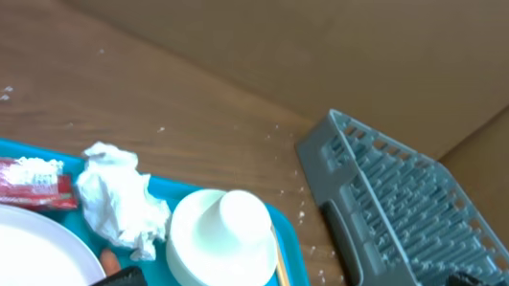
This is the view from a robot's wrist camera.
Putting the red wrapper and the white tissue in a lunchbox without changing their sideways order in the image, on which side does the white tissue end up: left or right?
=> right
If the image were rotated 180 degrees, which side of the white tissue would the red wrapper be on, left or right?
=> right
